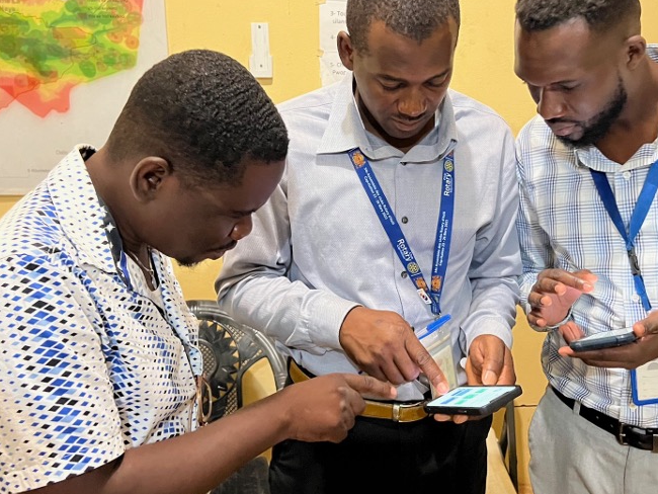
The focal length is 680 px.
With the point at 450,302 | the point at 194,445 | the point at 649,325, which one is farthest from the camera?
the point at 450,302

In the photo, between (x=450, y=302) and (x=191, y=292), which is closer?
(x=450, y=302)

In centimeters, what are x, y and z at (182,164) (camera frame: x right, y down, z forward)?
(-19, -11, 91)

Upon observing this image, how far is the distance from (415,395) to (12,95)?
75.2 inches

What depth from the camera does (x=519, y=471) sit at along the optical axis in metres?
3.03

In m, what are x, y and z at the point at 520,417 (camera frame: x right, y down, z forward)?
(0.84, 0.75, 2.95)

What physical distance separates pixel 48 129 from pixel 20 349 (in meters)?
1.99

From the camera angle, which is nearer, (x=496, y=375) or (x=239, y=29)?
(x=496, y=375)

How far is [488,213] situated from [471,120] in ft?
0.73

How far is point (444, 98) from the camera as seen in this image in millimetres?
1496

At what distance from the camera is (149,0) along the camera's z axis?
244cm

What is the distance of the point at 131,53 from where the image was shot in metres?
2.50

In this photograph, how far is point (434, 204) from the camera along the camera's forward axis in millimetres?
1507

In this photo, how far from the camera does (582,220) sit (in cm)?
148

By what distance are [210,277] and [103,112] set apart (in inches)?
29.1

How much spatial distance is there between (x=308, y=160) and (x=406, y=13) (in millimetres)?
397

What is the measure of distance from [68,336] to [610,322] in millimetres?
1120

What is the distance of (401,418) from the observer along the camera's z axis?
149 centimetres

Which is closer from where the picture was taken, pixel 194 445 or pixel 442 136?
pixel 194 445

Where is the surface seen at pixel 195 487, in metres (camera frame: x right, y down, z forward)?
(-0.18, 0.32, 0.93)

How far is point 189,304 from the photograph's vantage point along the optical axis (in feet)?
8.00

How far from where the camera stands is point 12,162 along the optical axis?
8.58 feet

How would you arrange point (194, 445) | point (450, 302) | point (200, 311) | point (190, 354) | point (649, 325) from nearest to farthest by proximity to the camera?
1. point (194, 445)
2. point (190, 354)
3. point (649, 325)
4. point (450, 302)
5. point (200, 311)
